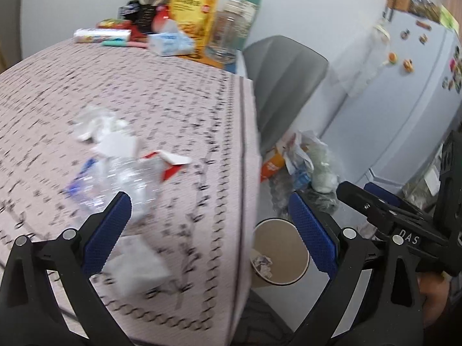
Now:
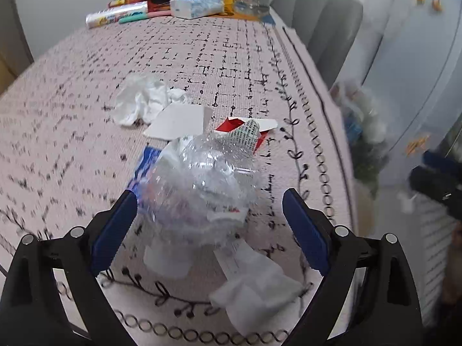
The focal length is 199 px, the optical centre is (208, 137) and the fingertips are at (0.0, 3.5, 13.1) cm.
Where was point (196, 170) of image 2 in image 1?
[116, 180]
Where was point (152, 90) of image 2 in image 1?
[104, 118]
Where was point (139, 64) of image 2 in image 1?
[104, 91]
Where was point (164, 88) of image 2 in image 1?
[114, 118]
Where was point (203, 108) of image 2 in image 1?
[136, 140]
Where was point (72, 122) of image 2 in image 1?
[43, 127]
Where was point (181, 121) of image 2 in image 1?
[118, 146]
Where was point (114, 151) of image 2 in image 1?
[70, 156]
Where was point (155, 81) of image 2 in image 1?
[108, 112]
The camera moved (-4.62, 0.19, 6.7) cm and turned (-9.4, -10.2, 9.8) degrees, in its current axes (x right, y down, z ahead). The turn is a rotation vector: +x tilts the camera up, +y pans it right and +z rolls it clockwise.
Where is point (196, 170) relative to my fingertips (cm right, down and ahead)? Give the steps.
Match in image 1: (116, 180)
Lens distortion: too large to triangulate
Depth ~ 12.0 cm
Right of the camera = (x - centre x) * depth / focal length = (196 - 208) * 12.0 / 199 = -0.7 cm
Down from the camera = (y - centre y) * depth / focal length = (170 - 137) * 12.0 / 199 = 2.0 cm
From the fingertips = (right, down, depth) - fingertips = (-0.7, 2.0, 12.0) - (0.0, 3.5, 13.1) = (-0.7, -1.5, -1.1) cm
Between the fingers? maybe
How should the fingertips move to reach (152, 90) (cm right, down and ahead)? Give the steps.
Match in image 1: (104, 118)
Lens distortion: too large to triangulate
Depth ~ 19.2 cm
Right of the camera ~ -5.7 cm
Down from the camera ~ -4.8 cm
From the fingertips = (right, down, depth) - fingertips = (-5.7, -4.8, 19.2) - (0.0, 3.5, 13.1) = (-5.7, -8.3, 6.1) cm
Between the fingers? no
